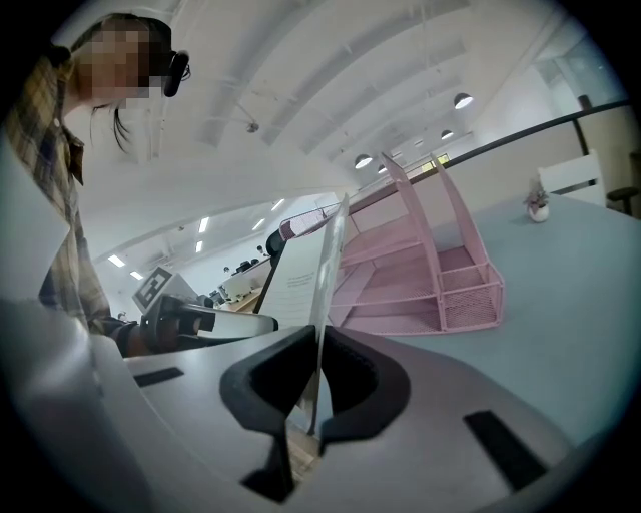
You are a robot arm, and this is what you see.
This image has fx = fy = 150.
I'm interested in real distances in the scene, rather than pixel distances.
distance from the spot at (274,248) to the spot at (407,328)? No need to be exact.
3 ft
distance from the spot at (223,189) to the spot at (412,317)?
[A] 20 ft
[B] 10 ft
[C] 6 ft
B
distance from the spot at (357,173) to the spot at (307,129)?
[A] 9 ft
[B] 13 ft
A
Which one is less deep in the scene, the spot at (223,189) or the spot at (407,328)?
[A] the spot at (407,328)
[B] the spot at (223,189)
A
What's the depth to the spot at (238,129)?
[A] 5 ft
[B] 11 ft
[C] 7 ft
C
